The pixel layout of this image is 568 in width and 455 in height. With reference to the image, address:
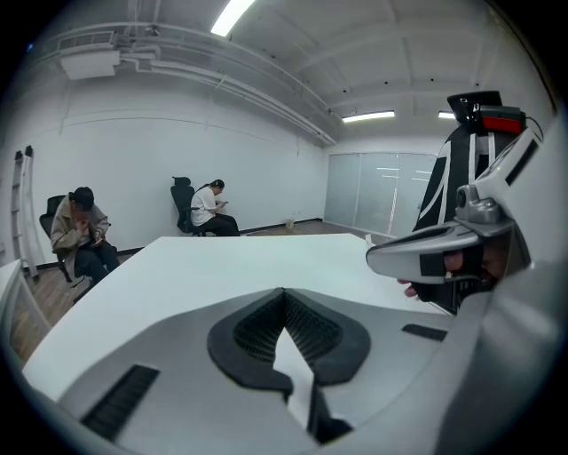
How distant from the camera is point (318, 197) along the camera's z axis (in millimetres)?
4409

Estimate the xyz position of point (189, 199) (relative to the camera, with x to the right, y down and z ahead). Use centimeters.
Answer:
(-137.7, -38.6, 175.1)

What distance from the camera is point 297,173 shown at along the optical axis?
3504 millimetres

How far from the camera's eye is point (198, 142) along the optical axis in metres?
1.77

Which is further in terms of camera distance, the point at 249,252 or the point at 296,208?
the point at 296,208

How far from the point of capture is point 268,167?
2.84 m

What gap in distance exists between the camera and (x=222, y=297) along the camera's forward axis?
21.4 cm

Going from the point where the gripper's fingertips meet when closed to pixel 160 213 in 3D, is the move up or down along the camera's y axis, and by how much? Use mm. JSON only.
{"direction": "up", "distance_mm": 231}

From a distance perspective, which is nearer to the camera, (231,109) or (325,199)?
(231,109)

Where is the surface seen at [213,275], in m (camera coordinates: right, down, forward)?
(-0.152, 0.112, 0.268)

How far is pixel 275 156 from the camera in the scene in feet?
9.53

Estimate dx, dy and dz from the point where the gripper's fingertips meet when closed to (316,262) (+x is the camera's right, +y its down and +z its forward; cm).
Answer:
(9.0, 5.3, 25.8)

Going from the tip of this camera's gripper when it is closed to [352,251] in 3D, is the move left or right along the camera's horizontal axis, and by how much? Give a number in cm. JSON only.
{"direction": "right", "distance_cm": 24.7}

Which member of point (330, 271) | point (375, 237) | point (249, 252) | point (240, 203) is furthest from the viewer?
point (375, 237)

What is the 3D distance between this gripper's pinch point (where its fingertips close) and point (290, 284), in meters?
0.17

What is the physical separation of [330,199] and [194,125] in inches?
162.53

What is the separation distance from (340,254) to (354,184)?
404.7cm

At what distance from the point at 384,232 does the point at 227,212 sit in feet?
13.22

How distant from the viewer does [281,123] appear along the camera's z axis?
9.166 feet

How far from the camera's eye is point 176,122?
1.43 meters

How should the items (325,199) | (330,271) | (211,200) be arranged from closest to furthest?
(330,271) → (211,200) → (325,199)

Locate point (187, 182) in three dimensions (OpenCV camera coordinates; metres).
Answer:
(-1.455, -0.662, 1.772)

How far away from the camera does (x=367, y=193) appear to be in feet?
11.28

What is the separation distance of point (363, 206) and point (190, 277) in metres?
4.29

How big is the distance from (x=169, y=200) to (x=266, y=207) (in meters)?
1.93

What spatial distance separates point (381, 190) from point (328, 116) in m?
2.55

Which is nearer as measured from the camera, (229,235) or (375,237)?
(229,235)
